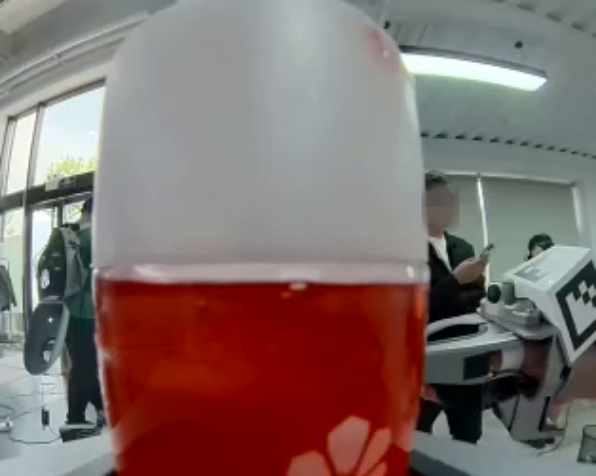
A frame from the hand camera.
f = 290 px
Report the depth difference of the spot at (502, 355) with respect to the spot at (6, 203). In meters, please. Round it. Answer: around -3.3 metres
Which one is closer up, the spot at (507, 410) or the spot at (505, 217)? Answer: the spot at (507, 410)
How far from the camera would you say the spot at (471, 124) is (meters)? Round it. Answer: around 3.3 metres
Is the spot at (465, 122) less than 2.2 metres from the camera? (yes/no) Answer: no
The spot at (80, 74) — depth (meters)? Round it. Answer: around 3.6 metres
